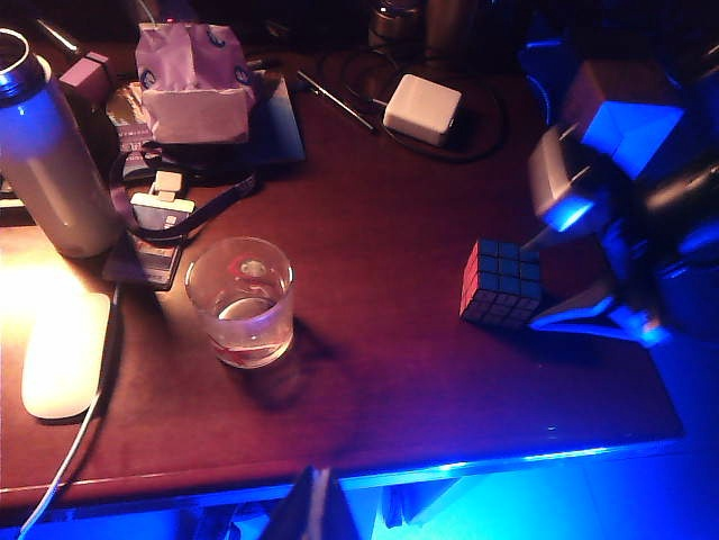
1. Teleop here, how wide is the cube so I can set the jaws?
7.5 cm.
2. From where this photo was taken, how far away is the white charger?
61.5 cm.
